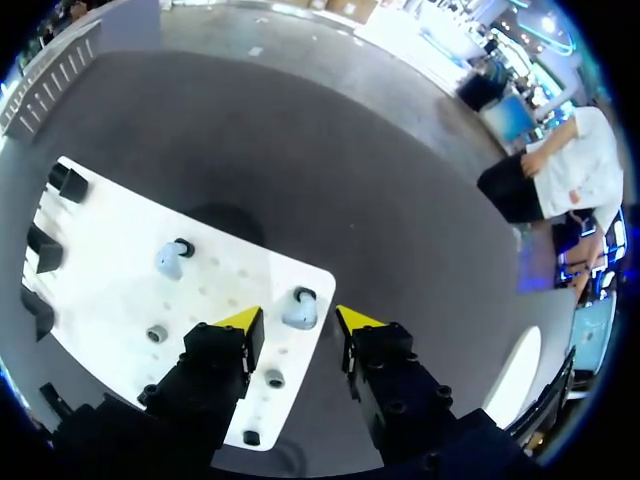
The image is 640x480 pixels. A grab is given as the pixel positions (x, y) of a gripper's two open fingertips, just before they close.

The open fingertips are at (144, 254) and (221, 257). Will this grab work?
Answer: Yes

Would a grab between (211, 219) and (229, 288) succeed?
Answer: No

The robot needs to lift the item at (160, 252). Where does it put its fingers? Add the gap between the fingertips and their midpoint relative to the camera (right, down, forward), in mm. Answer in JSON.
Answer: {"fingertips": [[179, 225], [180, 294]], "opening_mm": 41, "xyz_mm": [-76, 16, 108]}

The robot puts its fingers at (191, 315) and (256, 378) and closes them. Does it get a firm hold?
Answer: No

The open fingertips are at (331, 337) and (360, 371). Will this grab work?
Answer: No

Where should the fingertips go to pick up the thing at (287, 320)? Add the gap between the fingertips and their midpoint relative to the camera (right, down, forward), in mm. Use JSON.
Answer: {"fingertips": [[280, 285], [318, 329]], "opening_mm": 37, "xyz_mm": [-5, 45, 121]}

